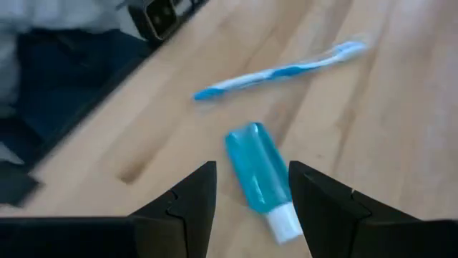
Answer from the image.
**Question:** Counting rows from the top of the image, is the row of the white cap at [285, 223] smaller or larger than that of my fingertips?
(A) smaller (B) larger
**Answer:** B

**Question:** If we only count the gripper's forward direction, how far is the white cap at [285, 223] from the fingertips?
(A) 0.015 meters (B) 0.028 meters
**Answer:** B

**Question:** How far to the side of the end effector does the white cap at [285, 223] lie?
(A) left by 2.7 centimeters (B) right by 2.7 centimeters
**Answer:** B

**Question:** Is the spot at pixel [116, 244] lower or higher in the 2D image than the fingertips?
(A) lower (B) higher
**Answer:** A

